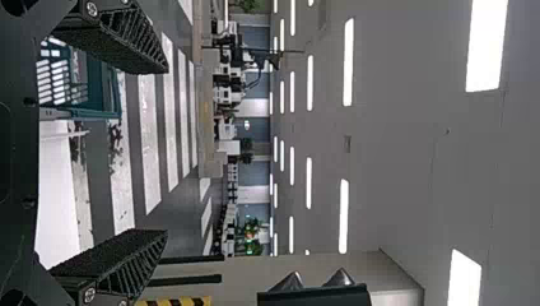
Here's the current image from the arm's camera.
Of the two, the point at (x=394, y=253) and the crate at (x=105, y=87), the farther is the point at (x=394, y=253).
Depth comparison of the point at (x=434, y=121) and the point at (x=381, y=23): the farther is the point at (x=381, y=23).
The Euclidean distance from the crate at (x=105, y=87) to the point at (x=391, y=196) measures 308 centimetres.
